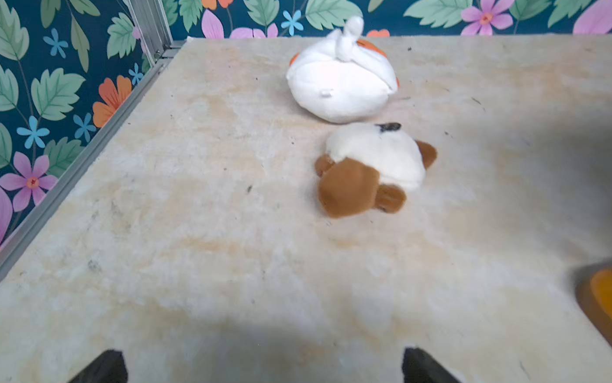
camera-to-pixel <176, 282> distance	7.6 inches
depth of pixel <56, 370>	6.1 inches
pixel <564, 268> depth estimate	8.1 inches
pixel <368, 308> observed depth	7.3 inches
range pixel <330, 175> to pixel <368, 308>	3.5 inches
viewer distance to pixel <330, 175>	8.6 inches
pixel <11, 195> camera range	10.8 inches
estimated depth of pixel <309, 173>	10.1 inches
